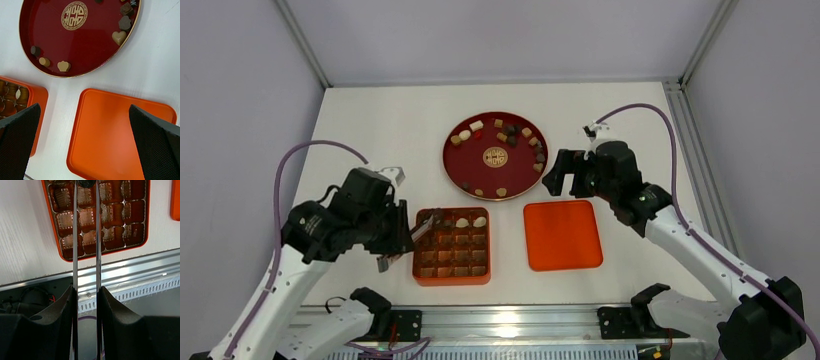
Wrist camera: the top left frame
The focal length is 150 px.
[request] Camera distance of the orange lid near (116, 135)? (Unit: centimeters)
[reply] 29.2 cm
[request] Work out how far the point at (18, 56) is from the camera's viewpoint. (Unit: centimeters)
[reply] 40.6 cm
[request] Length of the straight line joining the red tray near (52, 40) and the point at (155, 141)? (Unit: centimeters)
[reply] 33.6 cm
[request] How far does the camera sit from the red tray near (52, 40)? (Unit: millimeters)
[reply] 361 mm
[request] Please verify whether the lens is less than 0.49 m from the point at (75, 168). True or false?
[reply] True
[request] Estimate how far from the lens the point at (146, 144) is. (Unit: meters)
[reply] 0.106 m
